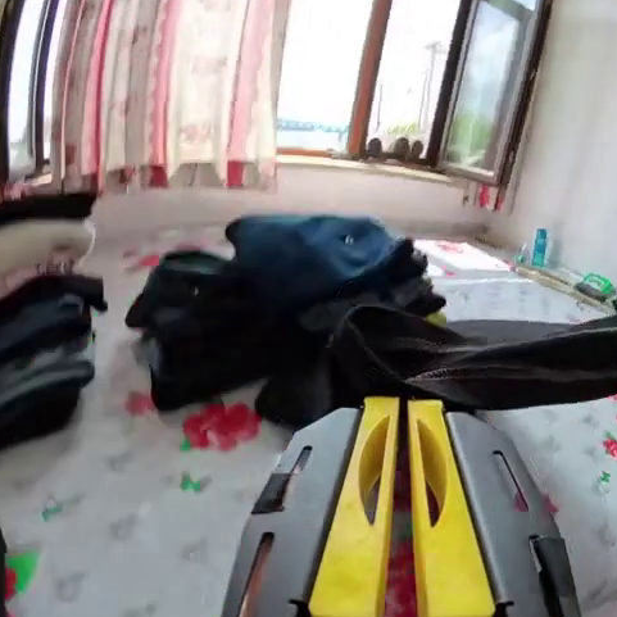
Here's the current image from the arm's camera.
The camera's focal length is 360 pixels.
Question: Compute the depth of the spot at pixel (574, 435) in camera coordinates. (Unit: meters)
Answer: ~0.553 m

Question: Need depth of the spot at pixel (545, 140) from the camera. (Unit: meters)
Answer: ~1.681 m

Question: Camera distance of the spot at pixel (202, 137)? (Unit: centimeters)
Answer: ~157.2 cm

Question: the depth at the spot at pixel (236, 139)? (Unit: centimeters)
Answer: ~161.0 cm

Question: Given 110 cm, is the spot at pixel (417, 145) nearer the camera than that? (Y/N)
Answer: N

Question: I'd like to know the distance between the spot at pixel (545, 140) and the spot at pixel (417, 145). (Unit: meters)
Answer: ~0.781 m

